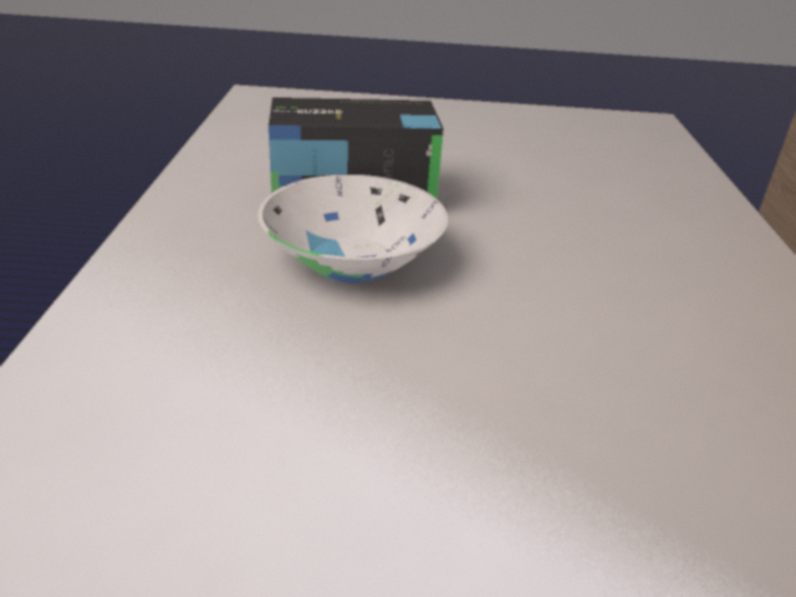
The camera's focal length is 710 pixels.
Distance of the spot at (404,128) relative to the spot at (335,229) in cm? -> Roughly 9.5 cm
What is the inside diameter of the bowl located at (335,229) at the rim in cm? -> Roughly 12.7 cm
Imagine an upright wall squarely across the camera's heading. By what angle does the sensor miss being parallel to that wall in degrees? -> Roughly 33°
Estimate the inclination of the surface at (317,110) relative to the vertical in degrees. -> Roughly 90°
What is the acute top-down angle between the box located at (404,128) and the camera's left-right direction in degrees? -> Roughly 6°
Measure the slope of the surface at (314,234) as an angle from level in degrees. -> Roughly 45°
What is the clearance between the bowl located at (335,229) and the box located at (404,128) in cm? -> Roughly 0.7 cm
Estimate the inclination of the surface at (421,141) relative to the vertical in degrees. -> Roughly 0°
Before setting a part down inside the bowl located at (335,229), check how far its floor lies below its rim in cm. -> Roughly 3.7 cm
